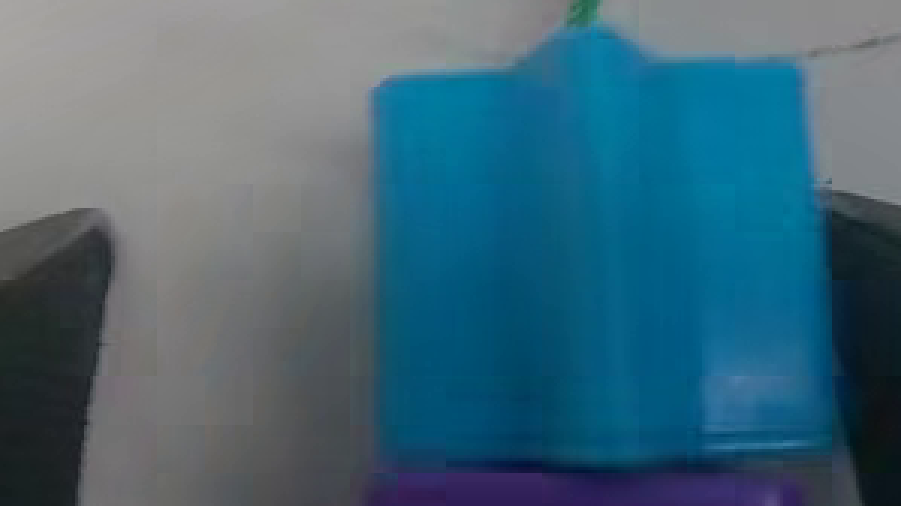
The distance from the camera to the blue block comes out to 76 millimetres.
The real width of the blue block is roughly 30 millimetres.
